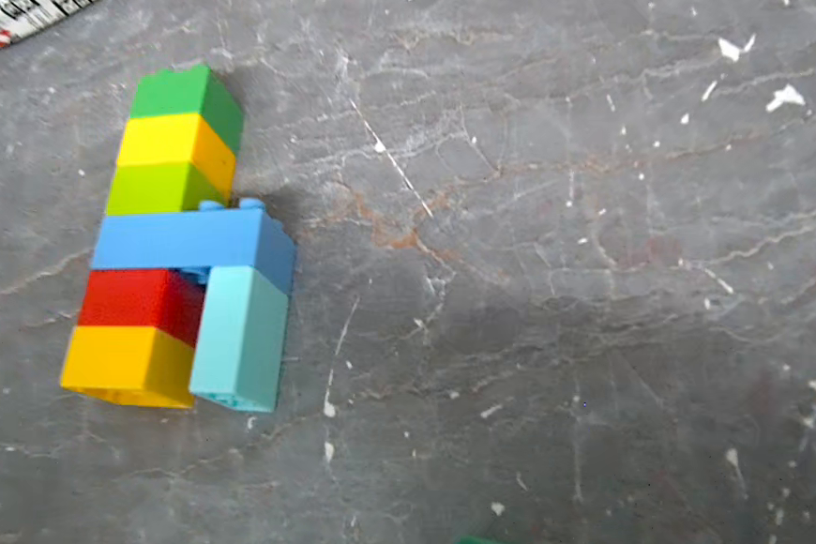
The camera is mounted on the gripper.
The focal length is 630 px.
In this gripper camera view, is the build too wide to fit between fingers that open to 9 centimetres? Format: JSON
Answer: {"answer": false}
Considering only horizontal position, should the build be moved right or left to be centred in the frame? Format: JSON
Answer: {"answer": "right"}
